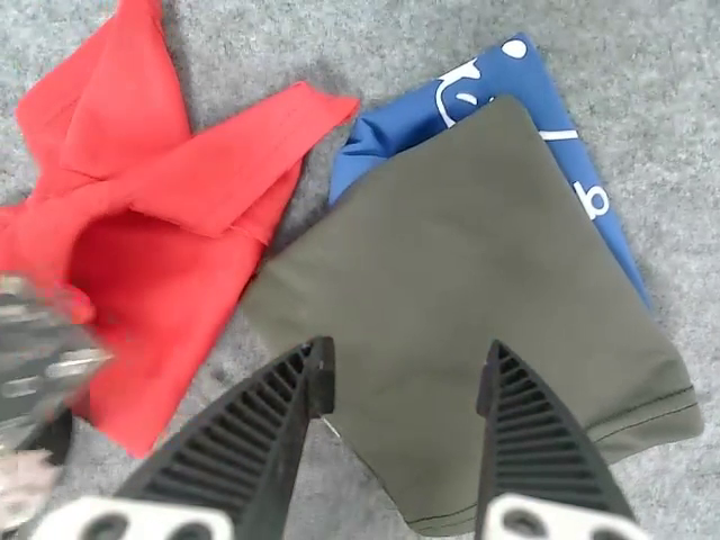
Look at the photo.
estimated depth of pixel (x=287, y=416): 10.2 cm
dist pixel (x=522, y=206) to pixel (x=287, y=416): 15.4 cm
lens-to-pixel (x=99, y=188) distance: 22.7 cm
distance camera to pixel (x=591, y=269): 22.3 cm
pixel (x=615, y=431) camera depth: 22.9 cm
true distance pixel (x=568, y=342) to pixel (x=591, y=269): 3.3 cm
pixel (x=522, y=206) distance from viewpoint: 21.9 cm
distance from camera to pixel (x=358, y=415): 22.4 cm
